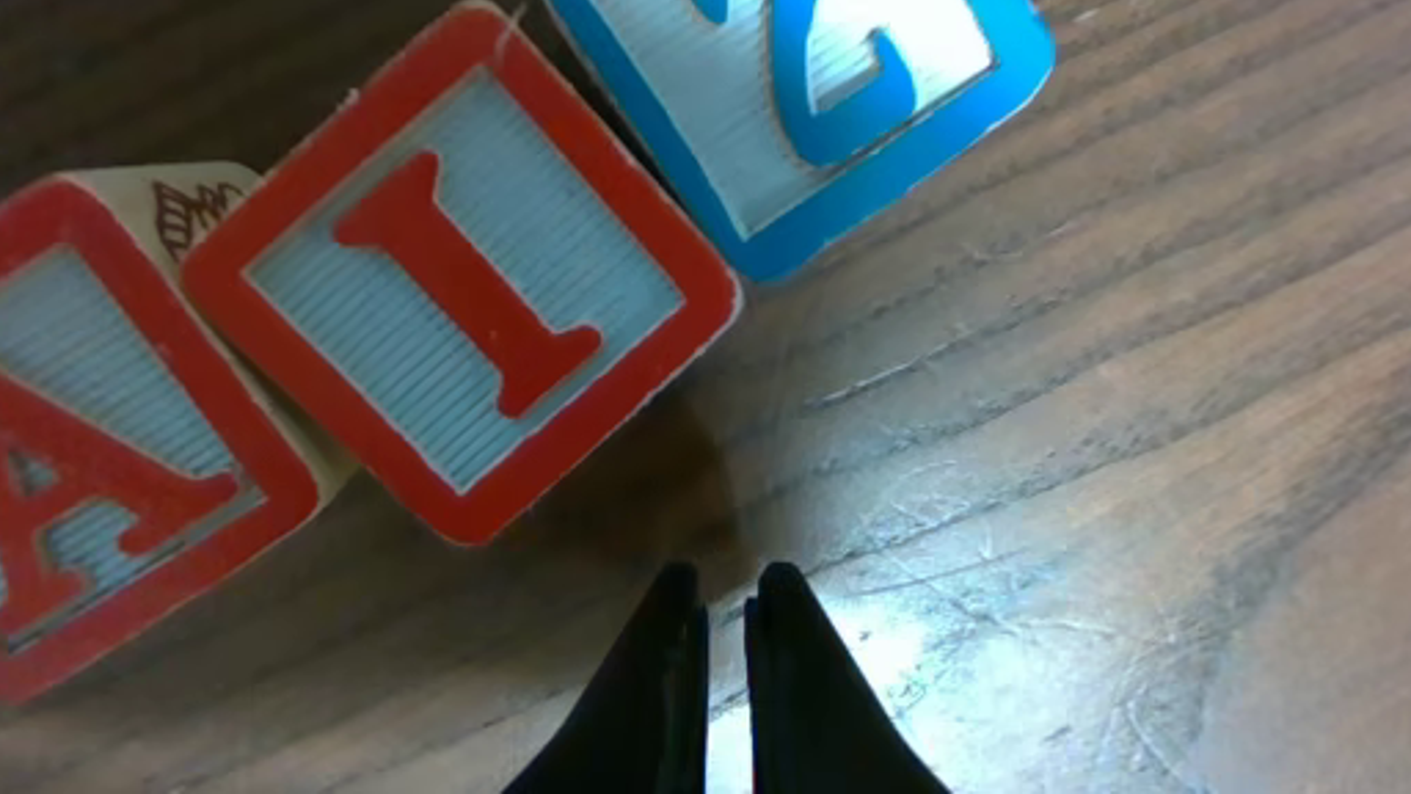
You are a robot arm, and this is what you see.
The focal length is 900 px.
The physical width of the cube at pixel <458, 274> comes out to 3 centimetres.
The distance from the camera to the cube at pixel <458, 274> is 6 centimetres.
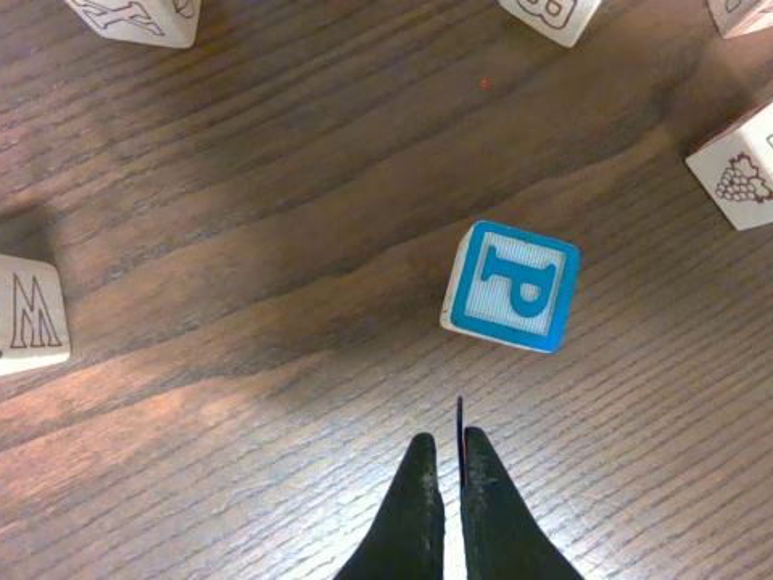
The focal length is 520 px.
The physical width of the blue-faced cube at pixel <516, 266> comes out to 3 centimetres.
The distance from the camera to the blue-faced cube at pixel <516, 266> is 14 centimetres.
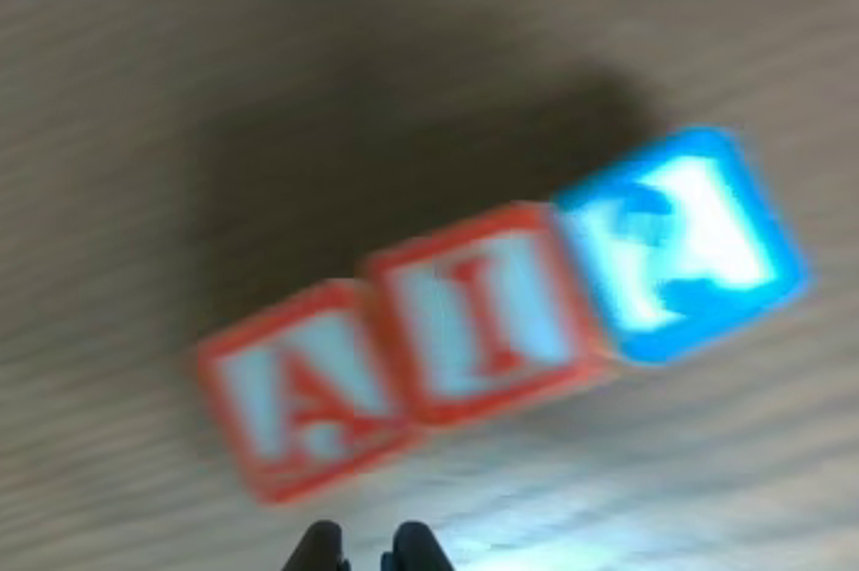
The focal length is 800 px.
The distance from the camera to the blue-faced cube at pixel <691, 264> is 12 centimetres.
